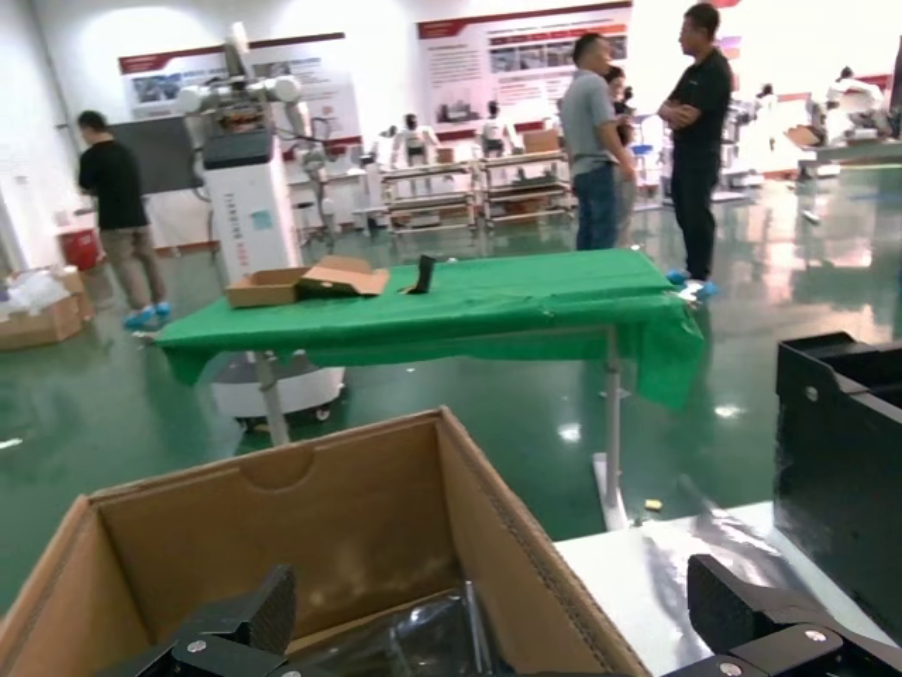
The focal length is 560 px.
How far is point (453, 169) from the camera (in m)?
6.20
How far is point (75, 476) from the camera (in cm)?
207.4
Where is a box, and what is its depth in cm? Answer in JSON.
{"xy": [389, 511], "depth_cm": 38.5}
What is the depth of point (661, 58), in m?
5.87
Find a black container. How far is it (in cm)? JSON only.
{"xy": [837, 487], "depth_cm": 37.9}
